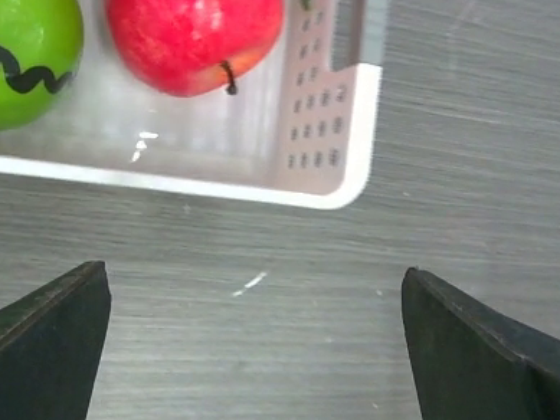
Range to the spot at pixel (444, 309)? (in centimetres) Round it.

Estimated at 12 centimetres.

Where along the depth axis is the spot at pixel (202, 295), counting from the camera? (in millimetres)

Looks like 311 millimetres.

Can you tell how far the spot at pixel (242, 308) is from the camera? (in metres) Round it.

0.32 metres or so.

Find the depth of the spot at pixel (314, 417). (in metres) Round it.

About 0.34 metres from the camera.

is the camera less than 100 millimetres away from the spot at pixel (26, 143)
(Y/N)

N

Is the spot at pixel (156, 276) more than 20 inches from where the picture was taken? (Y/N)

N

